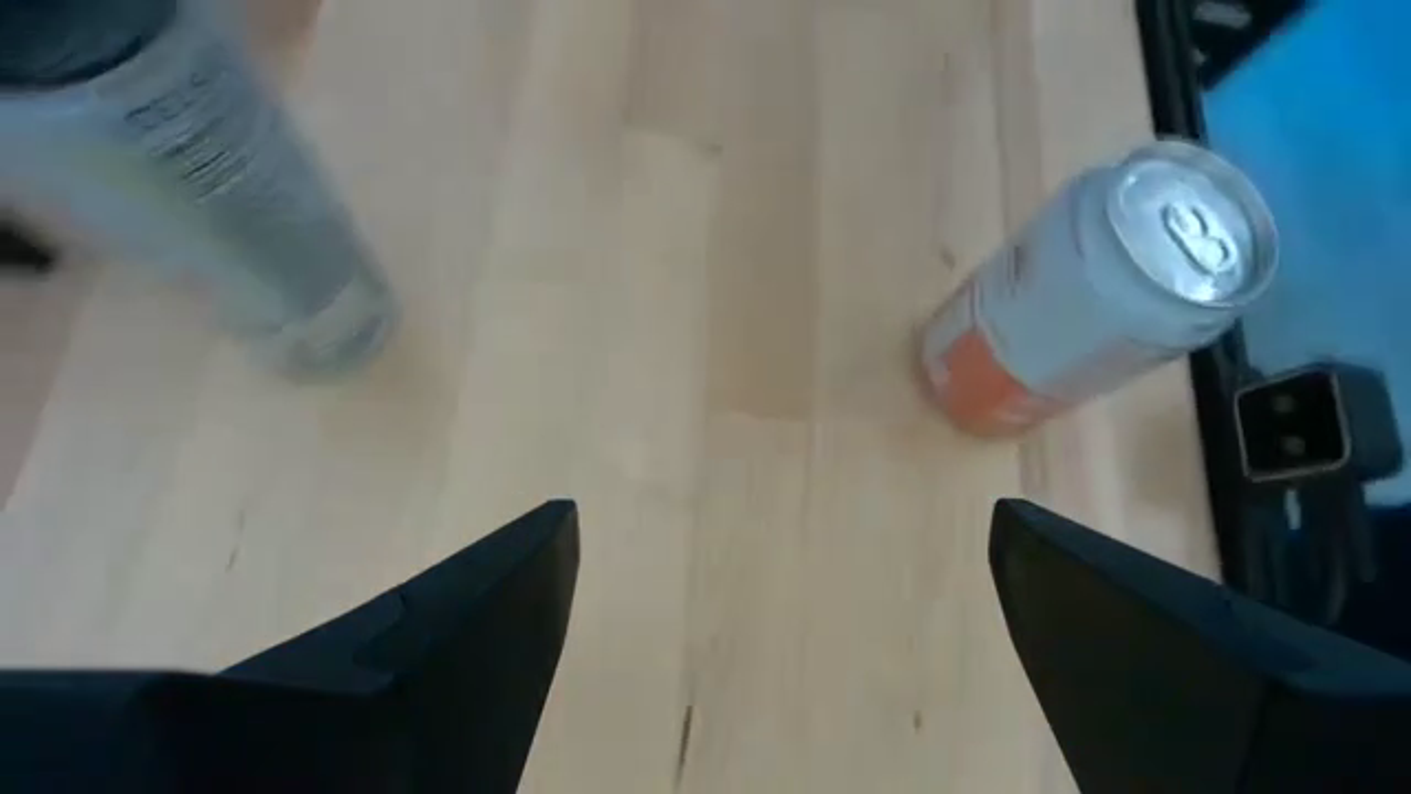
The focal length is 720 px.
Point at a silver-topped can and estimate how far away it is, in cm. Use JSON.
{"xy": [1094, 281], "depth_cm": 20.5}
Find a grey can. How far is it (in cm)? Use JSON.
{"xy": [232, 188], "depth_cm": 16.7}
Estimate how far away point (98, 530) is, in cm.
24.1
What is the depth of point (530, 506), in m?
0.268
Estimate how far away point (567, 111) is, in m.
0.321
